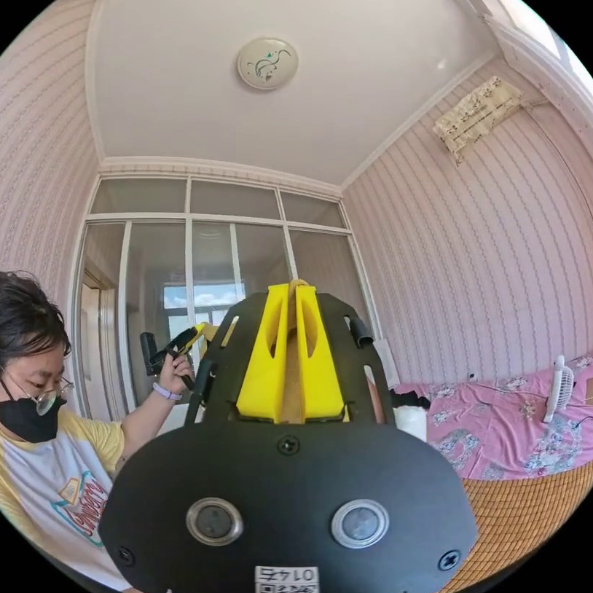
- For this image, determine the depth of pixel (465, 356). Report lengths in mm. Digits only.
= 1394
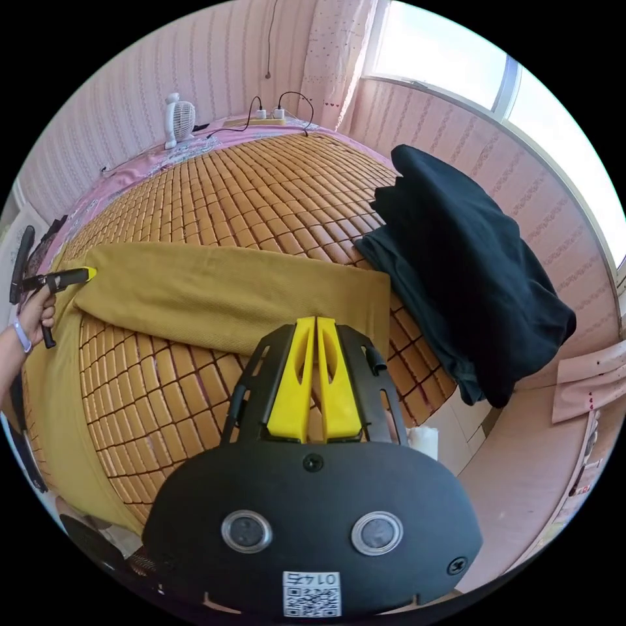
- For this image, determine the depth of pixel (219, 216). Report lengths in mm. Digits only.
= 230
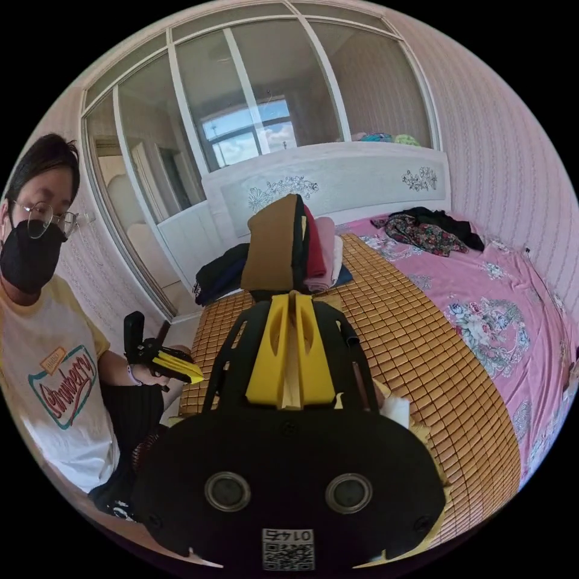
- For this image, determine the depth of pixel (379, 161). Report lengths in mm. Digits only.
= 762
